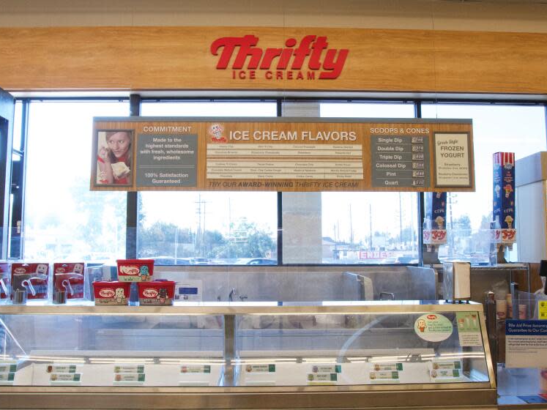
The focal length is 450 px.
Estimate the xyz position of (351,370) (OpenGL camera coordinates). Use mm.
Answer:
(383, -808, -2211)

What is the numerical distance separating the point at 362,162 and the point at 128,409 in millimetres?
1979

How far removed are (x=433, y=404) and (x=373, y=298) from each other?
4.85 feet

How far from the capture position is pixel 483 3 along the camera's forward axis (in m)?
4.37

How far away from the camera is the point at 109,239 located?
4486mm

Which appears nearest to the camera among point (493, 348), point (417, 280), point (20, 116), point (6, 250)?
point (493, 348)

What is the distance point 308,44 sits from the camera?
412cm

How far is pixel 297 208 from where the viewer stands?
14.8 feet

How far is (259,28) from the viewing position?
13.5 feet

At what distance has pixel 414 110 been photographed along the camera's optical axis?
464 cm

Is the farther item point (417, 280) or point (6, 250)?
point (417, 280)

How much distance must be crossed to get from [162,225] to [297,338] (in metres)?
2.35

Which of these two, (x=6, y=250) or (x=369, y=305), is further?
(x=6, y=250)

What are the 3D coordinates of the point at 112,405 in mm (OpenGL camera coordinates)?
(-725, -905, -2036)

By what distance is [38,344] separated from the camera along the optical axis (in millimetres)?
2280

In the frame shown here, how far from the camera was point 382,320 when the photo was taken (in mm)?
2255

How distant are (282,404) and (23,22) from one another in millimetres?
4172

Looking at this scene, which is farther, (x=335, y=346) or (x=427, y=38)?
(x=427, y=38)

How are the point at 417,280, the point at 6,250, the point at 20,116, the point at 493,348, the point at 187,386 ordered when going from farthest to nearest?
the point at 20,116, the point at 417,280, the point at 6,250, the point at 493,348, the point at 187,386

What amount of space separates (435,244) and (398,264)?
2.95ft

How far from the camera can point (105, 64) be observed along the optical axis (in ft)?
13.3

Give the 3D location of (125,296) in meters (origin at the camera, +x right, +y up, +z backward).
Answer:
(-0.73, -0.45, -2.23)

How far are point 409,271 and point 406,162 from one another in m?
1.28
